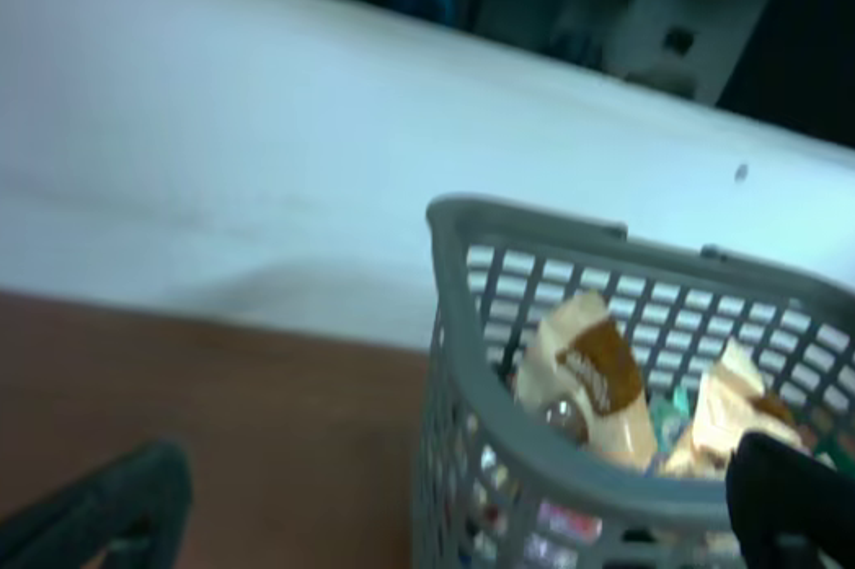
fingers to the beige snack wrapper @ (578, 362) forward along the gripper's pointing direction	28 centimetres
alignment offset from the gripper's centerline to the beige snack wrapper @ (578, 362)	8 centimetres right, 18 centimetres down
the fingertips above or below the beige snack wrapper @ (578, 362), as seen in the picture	below
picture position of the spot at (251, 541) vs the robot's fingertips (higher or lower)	lower
